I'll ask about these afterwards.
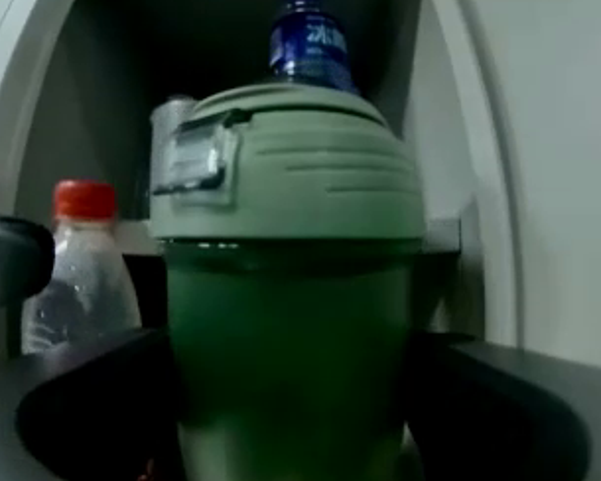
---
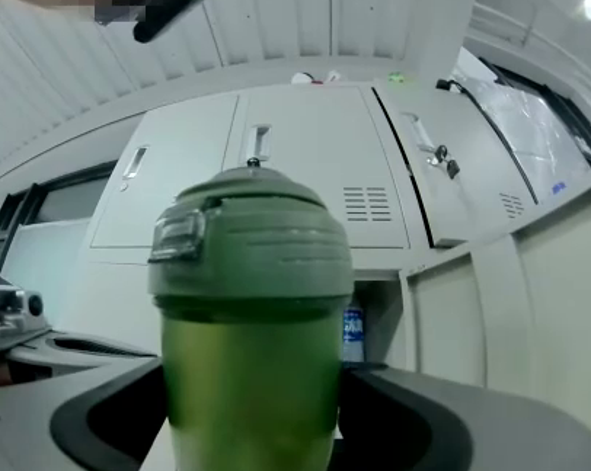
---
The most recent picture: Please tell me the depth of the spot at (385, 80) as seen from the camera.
475 millimeters
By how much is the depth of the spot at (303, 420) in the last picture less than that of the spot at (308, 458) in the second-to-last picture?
31 millimeters
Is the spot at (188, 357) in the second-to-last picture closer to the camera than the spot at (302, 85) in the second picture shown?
yes
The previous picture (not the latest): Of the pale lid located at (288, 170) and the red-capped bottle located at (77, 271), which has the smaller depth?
the pale lid
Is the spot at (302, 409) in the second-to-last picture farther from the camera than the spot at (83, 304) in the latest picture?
no
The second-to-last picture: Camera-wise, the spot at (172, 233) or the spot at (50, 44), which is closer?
the spot at (172, 233)
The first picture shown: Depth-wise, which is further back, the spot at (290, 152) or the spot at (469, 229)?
the spot at (469, 229)
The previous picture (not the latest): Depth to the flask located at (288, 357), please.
82 millimeters
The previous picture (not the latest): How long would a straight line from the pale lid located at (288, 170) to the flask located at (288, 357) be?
51 millimeters
